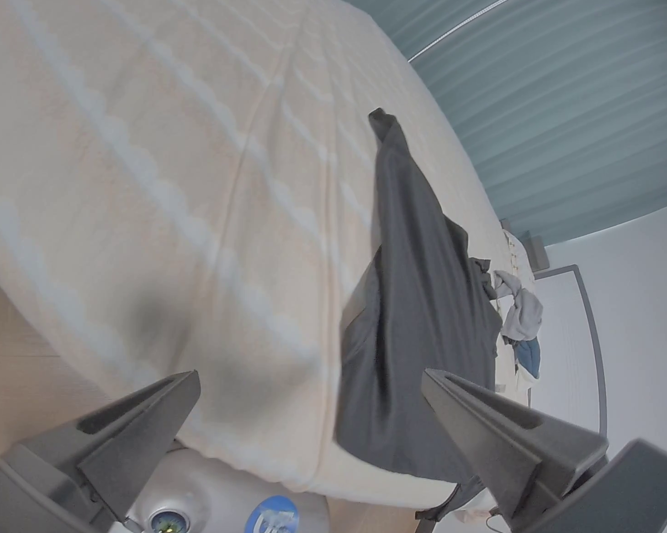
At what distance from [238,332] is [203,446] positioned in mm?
72

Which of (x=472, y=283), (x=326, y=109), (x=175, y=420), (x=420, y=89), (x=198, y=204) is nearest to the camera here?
(x=175, y=420)

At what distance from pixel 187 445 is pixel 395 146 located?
0.389 metres

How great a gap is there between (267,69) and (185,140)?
14.2cm

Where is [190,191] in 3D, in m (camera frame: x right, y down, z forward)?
(-0.084, -0.044, 0.121)

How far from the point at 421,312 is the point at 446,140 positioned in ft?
2.408

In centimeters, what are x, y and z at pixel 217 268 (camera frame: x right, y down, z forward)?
(-6.5, 0.1, 12.5)

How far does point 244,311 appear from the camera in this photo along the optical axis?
0.130 meters

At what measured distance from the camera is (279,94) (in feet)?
0.621

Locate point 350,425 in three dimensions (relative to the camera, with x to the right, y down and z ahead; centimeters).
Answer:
(1.6, 12.5, 16.5)

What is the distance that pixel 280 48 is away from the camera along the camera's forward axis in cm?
21.7

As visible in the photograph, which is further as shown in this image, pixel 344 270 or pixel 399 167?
pixel 399 167

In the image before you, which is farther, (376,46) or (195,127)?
(376,46)

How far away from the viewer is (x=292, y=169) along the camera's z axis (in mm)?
184

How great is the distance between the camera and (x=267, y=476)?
4.86 inches

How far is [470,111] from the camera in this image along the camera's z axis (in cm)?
120.4

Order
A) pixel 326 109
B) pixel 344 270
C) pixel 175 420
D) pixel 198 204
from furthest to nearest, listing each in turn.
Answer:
pixel 326 109
pixel 344 270
pixel 198 204
pixel 175 420

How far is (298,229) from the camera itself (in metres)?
0.176

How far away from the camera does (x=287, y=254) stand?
0.535 ft

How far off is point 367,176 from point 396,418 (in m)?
0.256

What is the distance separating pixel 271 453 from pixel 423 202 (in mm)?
349

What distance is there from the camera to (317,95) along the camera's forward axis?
0.238m

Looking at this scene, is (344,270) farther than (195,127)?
Yes
